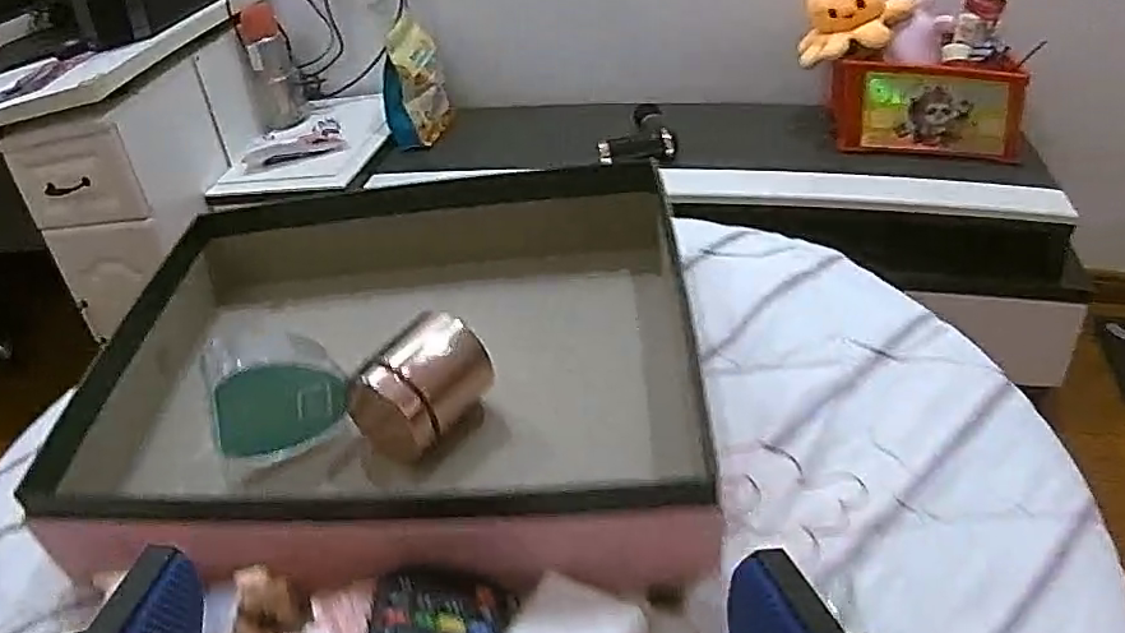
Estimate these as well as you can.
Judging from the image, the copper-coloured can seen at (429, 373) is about 6.5 cm long.
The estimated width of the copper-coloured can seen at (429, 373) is 4.4 cm.
